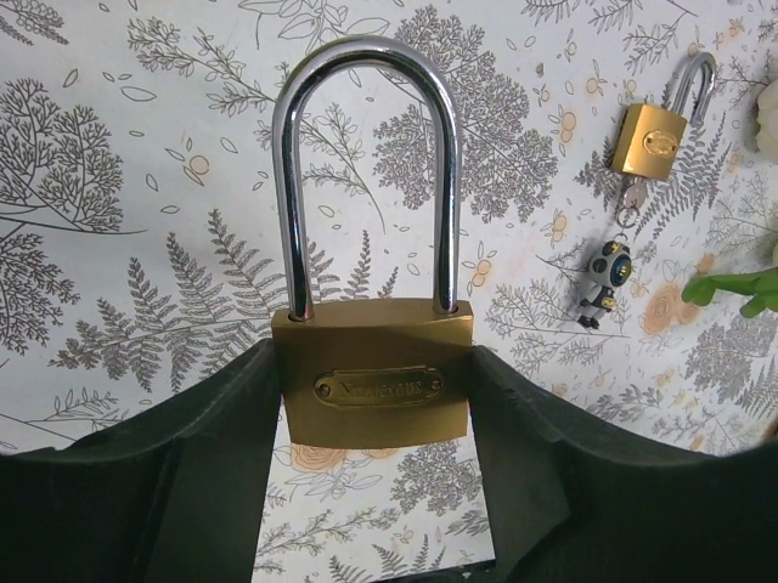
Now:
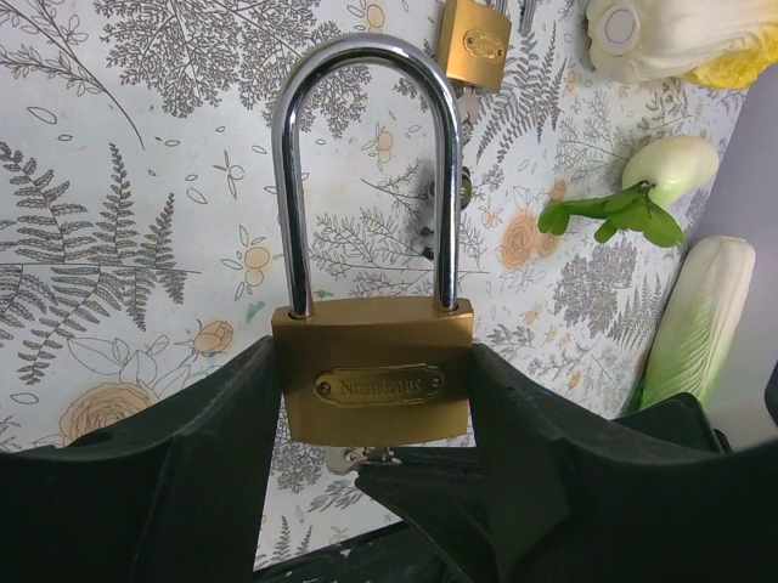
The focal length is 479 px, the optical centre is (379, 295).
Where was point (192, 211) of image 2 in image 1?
[408, 281]
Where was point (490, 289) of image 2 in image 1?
[628, 352]
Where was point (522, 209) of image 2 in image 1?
[668, 280]
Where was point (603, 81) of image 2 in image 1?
[765, 161]
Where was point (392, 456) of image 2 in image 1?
hidden
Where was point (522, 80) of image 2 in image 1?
[686, 165]
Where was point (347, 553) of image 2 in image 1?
[467, 575]
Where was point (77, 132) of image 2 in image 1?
[344, 223]
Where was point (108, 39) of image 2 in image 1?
[377, 154]
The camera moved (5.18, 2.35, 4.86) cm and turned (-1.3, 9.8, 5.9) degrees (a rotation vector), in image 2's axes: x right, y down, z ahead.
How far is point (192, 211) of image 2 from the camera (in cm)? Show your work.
Match in image 1: (408, 281)
Lens distortion: small
With the camera's turn undone = (408, 281) rotated by (1.3, -9.8, -5.9) degrees = (324, 271)
Shift in x = 324 − 192 = 132 px
Pixels from centre = 324 − 379 = -55 px
Depth = (focal length × move right − pixels from centre × move ahead) / shift = (479 × 5.18 − (-55) × 4.86) / 132 = (2481.22 − (-267.3)) / 132 = 2748.52 / 132 = 20.8 cm
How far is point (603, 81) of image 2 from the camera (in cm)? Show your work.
Match in image 1: (765, 161)
Lens distortion: small
With the camera's turn undone = (765, 161) rotated by (1.3, -9.8, -5.9) degrees = (633, 133)
Shift in y = 133 − 81 = 52 px
Pixels from centre = 133 − 295 = -162 px
Depth = (focal length × move down − pixels from centre × move ahead) / shift = (479 × 2.35 − (-162) × 4.86) / 52 = (1125.65 − (-787.32)) / 52 = 1912.97 / 52 = 36.8 cm
